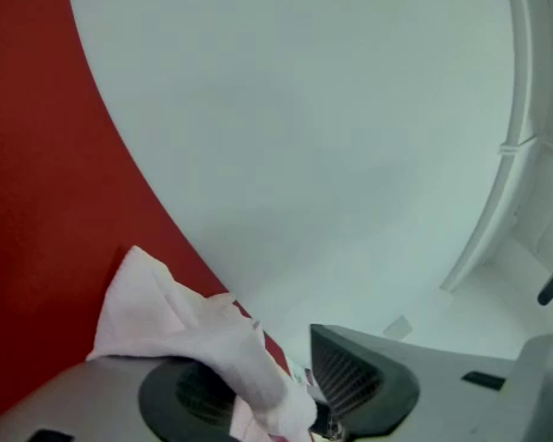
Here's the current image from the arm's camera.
Query: The point at 238,157 — depth?
Result: 254 millimeters
Query: Let me know the depth of the point at 128,301.
Result: 102 millimeters
Query: what is distance of the point at 311,323 to the camera
Result: 612 millimeters
Query: If I'm looking through this camera, how far away is the point at 405,259?
Result: 596 millimeters
